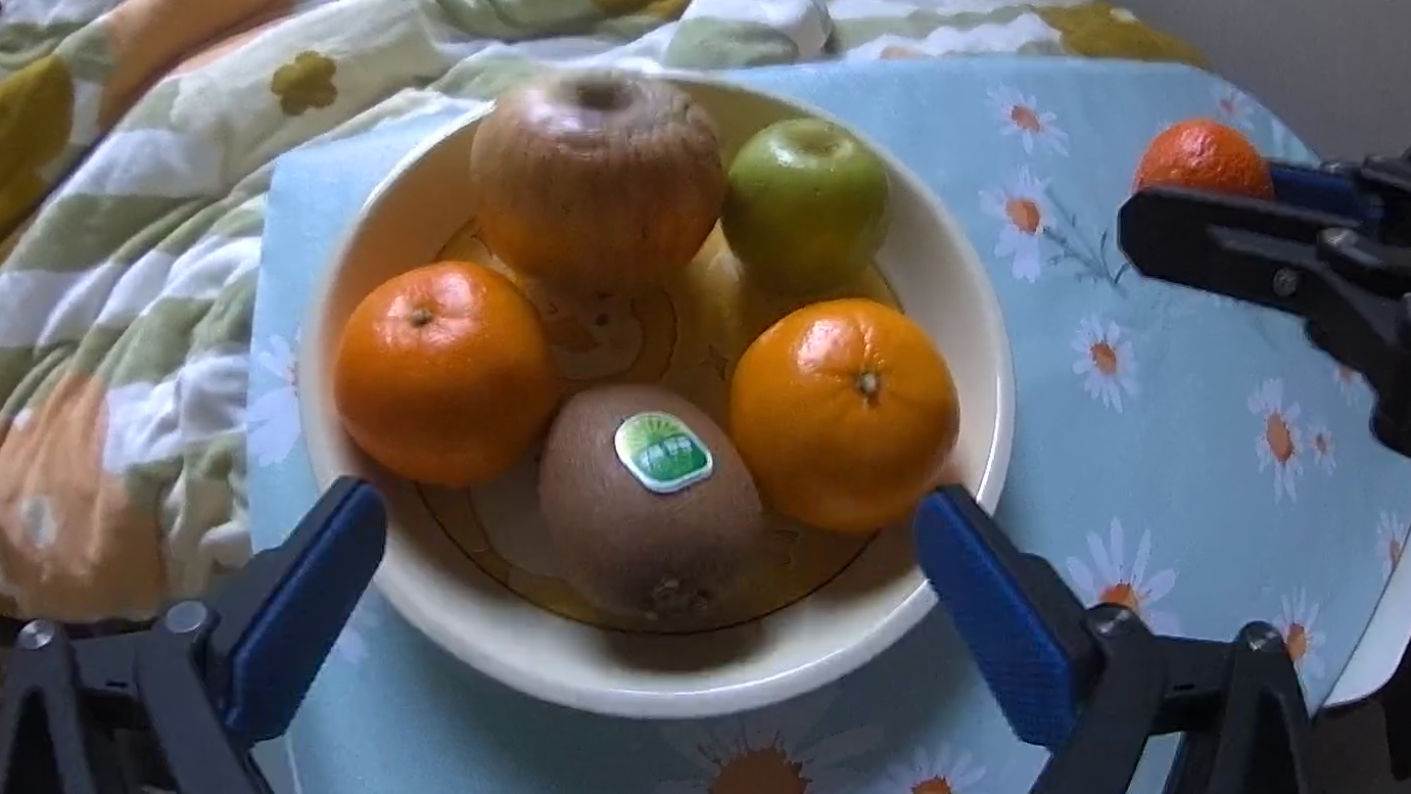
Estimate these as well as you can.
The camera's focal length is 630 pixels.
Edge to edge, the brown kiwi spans 4.8 centimetres.
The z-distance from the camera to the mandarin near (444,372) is 13.3 centimetres.
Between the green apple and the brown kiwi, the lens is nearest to the brown kiwi.
